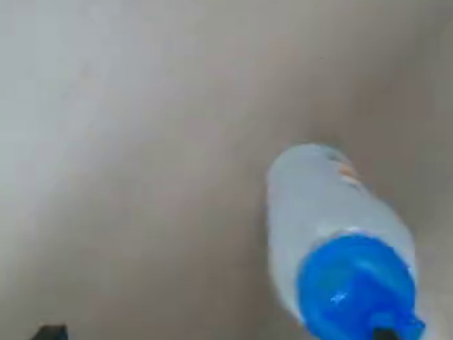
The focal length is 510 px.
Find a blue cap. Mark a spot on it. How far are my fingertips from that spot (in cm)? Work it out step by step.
Where the fingertips would meet: pixel (222, 335), depth ~ 15.6 cm
Blue cap: pixel (356, 288), depth ~ 24.7 cm
Ahead = object depth - fingertip depth = 24.7 - 15.6 = 9.1 cm
Right of the fingertips ~ 6.0 cm
Down from the fingertips ~ 0.7 cm
Total distance = sqrt(ahead**2 + right**2 + down**2) = sqrt(9.1**2 + 6.0**2 + 0.7**2) = 10.9 cm
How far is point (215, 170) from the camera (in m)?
0.509
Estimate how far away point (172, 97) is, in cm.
49.5
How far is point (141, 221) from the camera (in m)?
0.520
